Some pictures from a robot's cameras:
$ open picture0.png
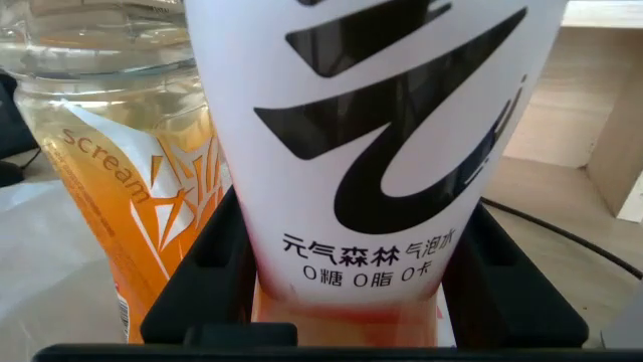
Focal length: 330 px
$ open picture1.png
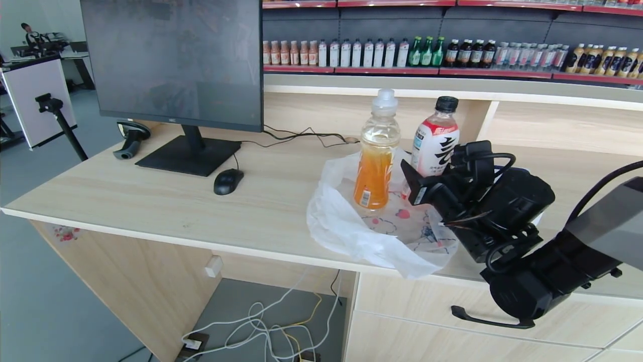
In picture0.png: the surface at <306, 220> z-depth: 6.7cm
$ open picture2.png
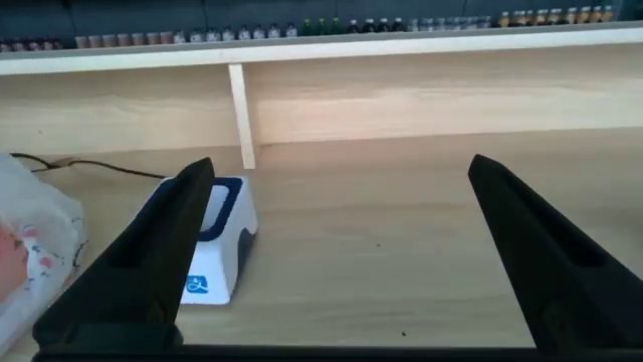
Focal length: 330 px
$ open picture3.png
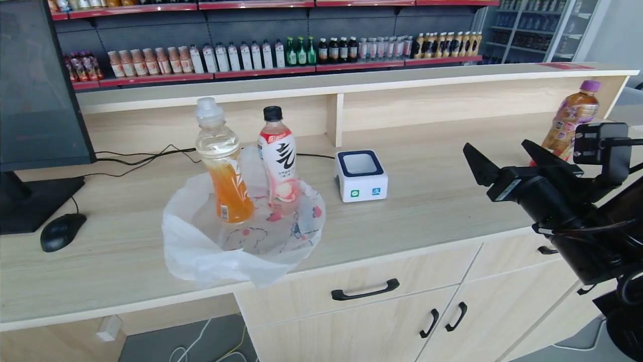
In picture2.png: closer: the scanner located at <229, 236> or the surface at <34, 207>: the scanner located at <229, 236>
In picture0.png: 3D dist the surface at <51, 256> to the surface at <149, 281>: 10.7cm
